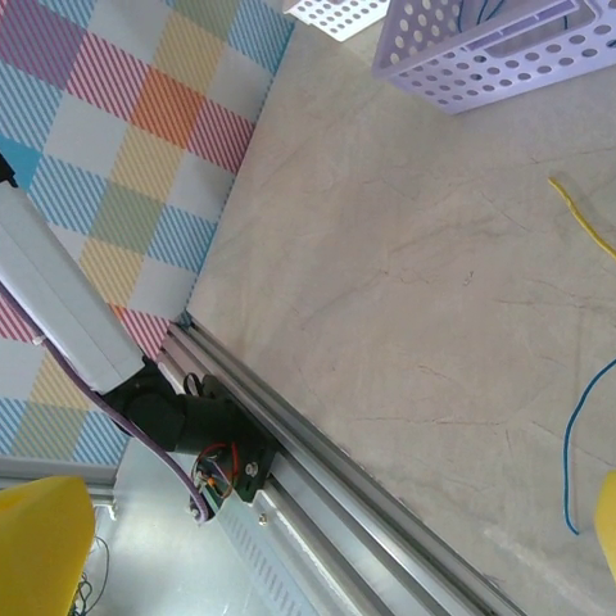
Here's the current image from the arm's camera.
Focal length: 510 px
What two moves in the plane at right angles to the fingers would put the TCP in line with the lilac basket at 538,44, in metres?
right: 0.122 meters / up: 0.083 meters
How far ahead of your fingertips is the lilac basket at 538,44, counting only the way the gripper faces, in metres?
~0.277 meters
